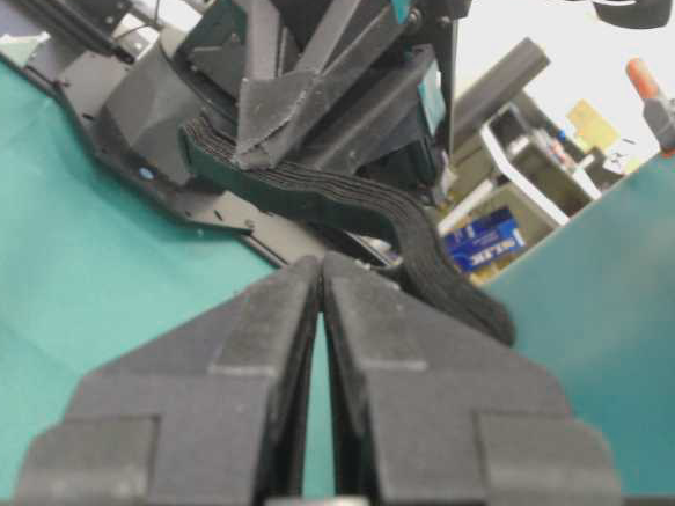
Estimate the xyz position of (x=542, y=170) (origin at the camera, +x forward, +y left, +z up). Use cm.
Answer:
(240.7, -64.9, 26.1)

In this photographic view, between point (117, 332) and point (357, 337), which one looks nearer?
point (357, 337)

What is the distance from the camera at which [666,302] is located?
641mm

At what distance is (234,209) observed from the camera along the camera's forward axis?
0.65 meters

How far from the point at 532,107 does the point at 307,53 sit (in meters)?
2.55

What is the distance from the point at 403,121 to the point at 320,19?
0.124 feet

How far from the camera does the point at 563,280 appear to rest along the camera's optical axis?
77.2 centimetres

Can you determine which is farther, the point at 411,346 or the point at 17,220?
the point at 17,220

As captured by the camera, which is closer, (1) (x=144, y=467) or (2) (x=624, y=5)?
(1) (x=144, y=467)

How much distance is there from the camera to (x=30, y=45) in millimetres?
595

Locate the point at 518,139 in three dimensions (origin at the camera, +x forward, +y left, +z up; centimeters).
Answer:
(238.7, -56.8, 35.7)

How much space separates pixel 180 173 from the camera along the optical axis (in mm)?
601

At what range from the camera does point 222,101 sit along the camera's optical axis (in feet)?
1.94

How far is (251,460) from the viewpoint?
75 millimetres

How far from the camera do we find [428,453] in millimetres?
78

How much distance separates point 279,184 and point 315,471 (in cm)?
38.3

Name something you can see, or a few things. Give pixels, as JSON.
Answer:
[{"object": "Velcro", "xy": [417, 241]}]

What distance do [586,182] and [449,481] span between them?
2.60 meters
